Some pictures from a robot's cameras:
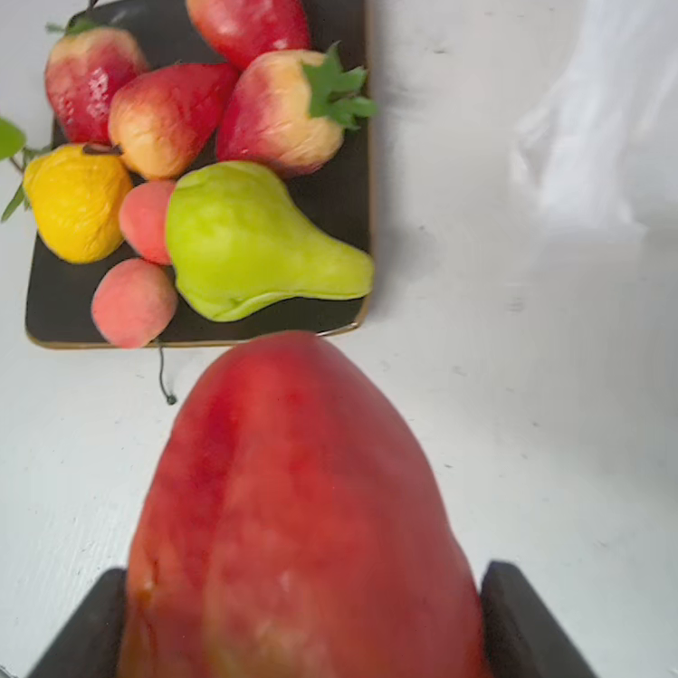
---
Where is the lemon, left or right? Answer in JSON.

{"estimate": "left"}

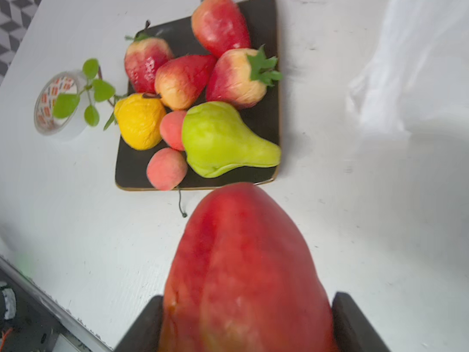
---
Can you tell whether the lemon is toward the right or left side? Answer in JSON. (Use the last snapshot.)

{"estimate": "left"}

